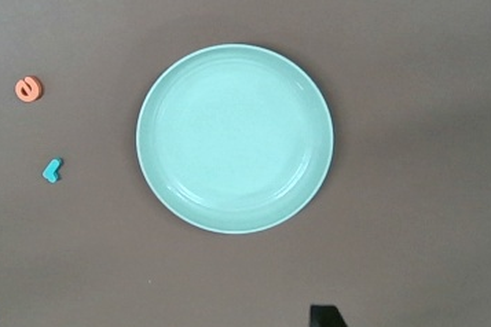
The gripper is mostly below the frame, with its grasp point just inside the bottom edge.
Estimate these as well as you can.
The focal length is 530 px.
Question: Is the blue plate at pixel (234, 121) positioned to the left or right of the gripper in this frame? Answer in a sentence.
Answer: With the gripper as reference, the blue plate at pixel (234, 121) sits to the right.

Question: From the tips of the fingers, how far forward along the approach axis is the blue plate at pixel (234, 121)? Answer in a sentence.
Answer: The approach depth from the fingertips to the blue plate at pixel (234, 121) is about 397 millimeters.

